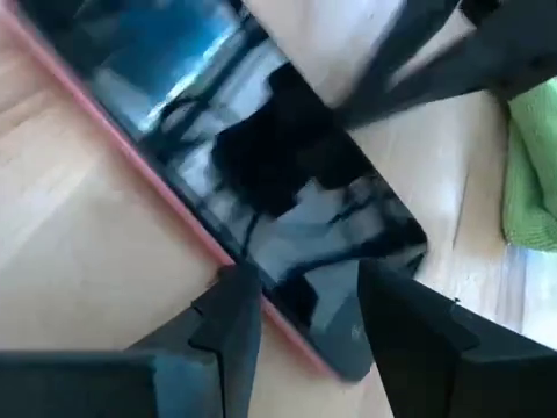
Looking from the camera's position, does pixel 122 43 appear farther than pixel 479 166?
No

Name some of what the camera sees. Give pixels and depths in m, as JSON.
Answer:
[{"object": "phone", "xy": [243, 185], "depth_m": 0.115}]

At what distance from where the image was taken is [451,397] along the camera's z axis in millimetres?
61

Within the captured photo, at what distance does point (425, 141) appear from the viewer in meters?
0.179

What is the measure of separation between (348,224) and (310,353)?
45 millimetres

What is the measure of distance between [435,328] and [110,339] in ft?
0.237

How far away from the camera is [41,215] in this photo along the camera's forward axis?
0.089 meters

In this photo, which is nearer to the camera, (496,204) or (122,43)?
(122,43)

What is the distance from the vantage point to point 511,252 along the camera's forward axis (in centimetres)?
19.0

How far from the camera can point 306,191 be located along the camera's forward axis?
0.412 feet

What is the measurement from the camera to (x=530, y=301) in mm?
187

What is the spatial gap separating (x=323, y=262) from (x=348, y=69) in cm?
9.0

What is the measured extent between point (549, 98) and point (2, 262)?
10.09 inches

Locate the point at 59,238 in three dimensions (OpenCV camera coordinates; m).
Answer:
(-0.052, 0.007, 0.090)

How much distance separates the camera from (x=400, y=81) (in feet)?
0.441

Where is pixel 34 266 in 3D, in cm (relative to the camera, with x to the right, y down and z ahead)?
(-5.6, 1.3, 8.5)

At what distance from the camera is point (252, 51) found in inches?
5.01

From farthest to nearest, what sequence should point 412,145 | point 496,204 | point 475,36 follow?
point 496,204, point 412,145, point 475,36
